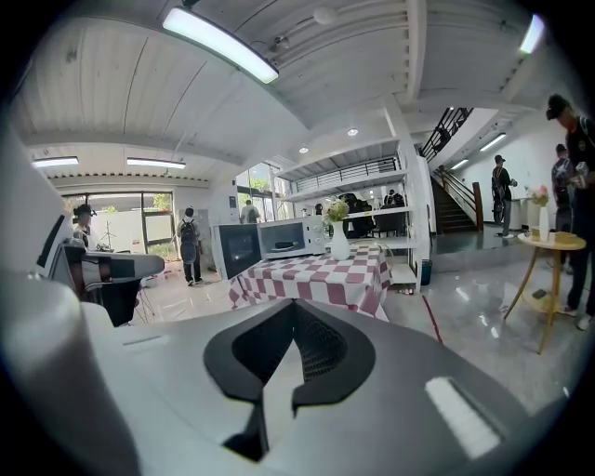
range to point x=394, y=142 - 1.36 m
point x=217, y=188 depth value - 4.23 m
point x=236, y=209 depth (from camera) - 4.86 m
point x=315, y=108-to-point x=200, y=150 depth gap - 0.46 m
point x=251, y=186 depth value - 5.16 m
